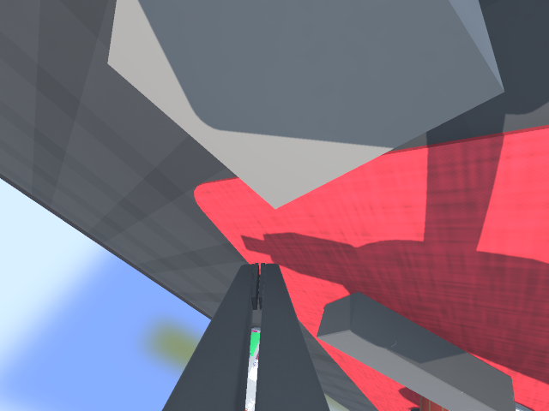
Is it the case that the point at (104, 194) lies farther from the camera than the block near (414, 356)? Write 1 for yes and 0 for no. 1
From where the camera sits, does the point at (198, 254) lie nearer than the point at (169, 137)? Write 1 for yes and 0 for no. 0
How far away does the point at (27, 125) sit from the point where this was shot? Answer in a sentence. The camera is 15.1 centimetres from the point at (27, 125).
For this image, determine the depth of the point at (45, 50). Answer in a sentence. The camera is 10.0 centimetres from the point at (45, 50).
Depth check: which is nearer the camera, the point at (15, 71) or the point at (180, 261)? Tell me briefly. Going with the point at (15, 71).
Work out how far the block near (414, 356) is from the point at (180, 261). Tell me briefly. Close to 17.9 centimetres.
